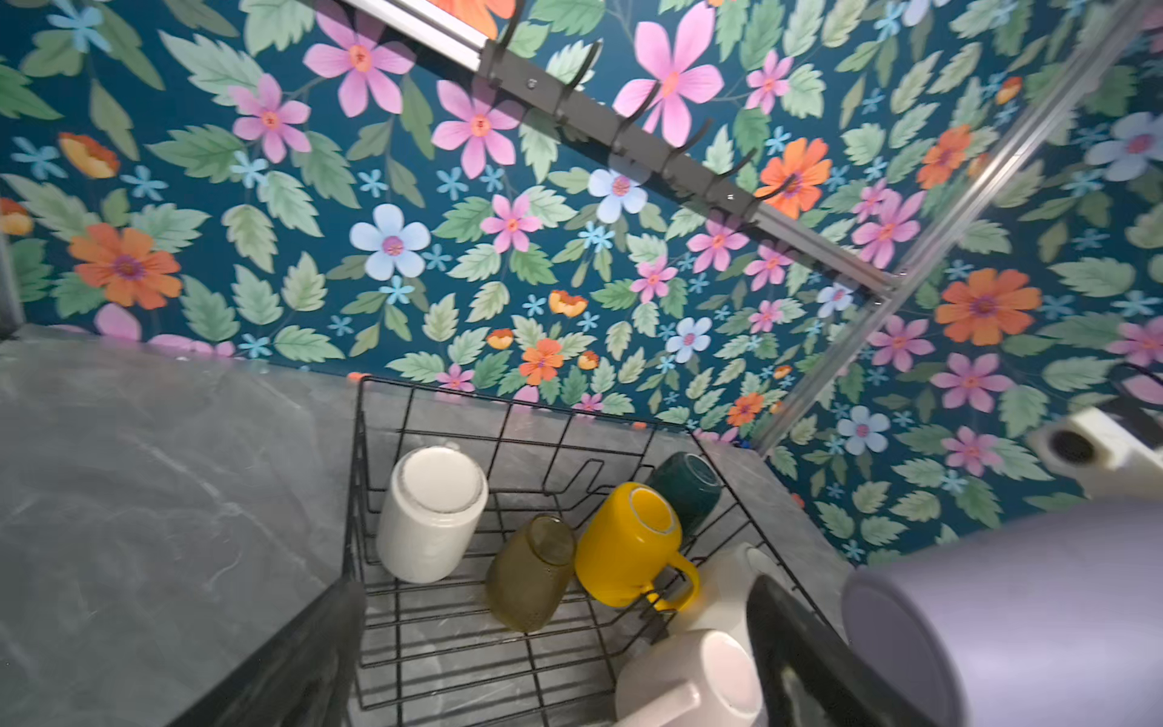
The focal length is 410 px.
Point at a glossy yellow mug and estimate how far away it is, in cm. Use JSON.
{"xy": [632, 541], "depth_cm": 37.8}
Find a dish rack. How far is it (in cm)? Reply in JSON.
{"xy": [450, 670], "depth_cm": 33.5}
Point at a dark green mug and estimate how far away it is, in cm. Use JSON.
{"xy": [684, 480], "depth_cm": 46.0}
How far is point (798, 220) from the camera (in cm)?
60.4
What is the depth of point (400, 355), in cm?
57.0
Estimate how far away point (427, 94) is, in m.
0.421
